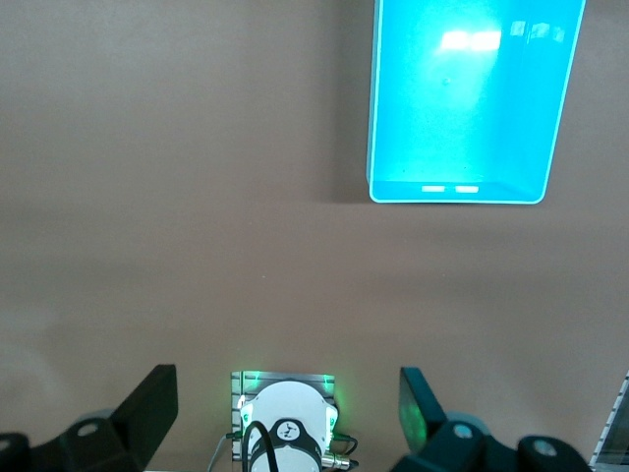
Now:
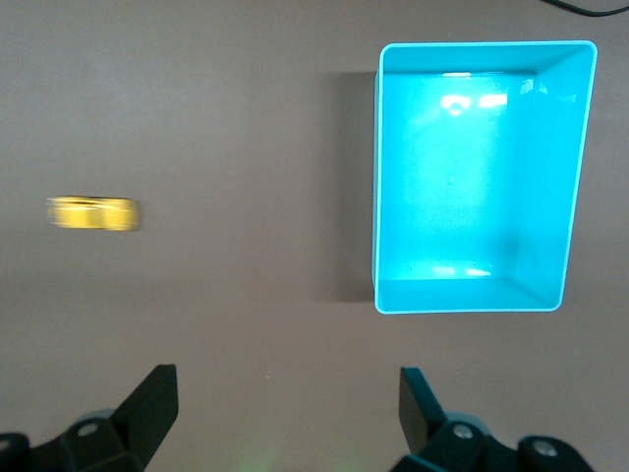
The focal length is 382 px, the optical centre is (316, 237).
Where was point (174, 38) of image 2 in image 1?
out of view
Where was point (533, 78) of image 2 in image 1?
out of view
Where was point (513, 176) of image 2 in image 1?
[506, 79]
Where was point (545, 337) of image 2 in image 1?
[527, 241]
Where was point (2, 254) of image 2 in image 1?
[1, 149]
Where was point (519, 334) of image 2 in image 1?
[502, 238]
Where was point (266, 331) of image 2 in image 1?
[264, 231]
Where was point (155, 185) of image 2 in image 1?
[154, 79]
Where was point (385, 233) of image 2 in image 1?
[380, 134]
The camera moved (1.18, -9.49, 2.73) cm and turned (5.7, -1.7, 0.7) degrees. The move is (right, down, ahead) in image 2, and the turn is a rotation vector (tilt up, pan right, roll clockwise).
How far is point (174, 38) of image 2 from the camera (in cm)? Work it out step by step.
In image 1: out of view, so can't triangulate
Depth by eye ≈ 50.6 cm
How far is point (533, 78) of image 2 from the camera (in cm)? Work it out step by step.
In image 1: out of view, so can't triangulate
Depth by eye ≈ 51.9 cm
